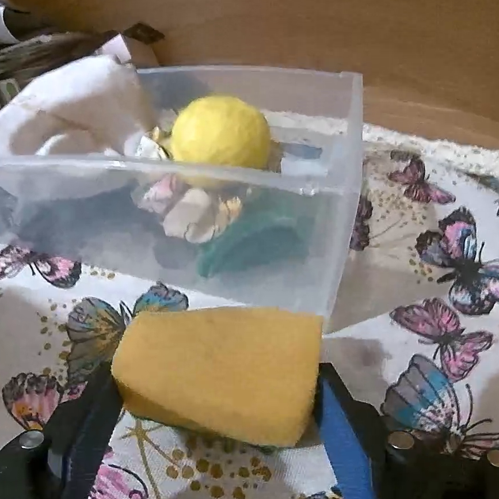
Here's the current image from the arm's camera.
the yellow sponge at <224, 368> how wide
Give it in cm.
4.1 centimeters
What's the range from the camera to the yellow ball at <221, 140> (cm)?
15.0 centimeters
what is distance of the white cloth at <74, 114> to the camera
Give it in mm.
172 millimeters
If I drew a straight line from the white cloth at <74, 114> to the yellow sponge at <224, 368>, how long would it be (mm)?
159 millimeters
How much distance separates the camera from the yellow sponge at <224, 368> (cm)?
10.6 centimeters
